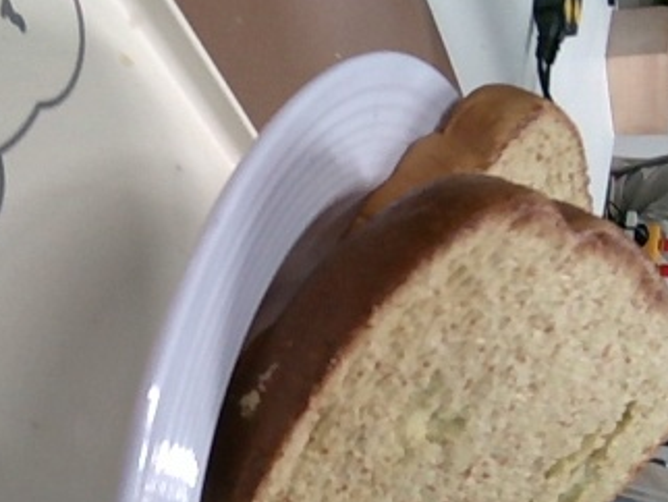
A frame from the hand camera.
Depth comparison of the plate @ (200, 378) and point (565, 382): the farther is point (565, 382).
Checking point (142, 411) against point (160, 229), the one with less depth is point (142, 411).
In the real scene, the plate @ (200, 378) and point (160, 229) are separated by 158 mm, point to point.
The range from the camera to point (424, 206) is 154 mm.
The picture puts point (650, 84) at a depth of 1614 mm.
The range from the camera to point (283, 173) is 148 mm.
From the viewpoint of this photo, point (455, 181) is 160 mm away.
Point (455, 181) and point (283, 173) sit about 34 mm from each other.
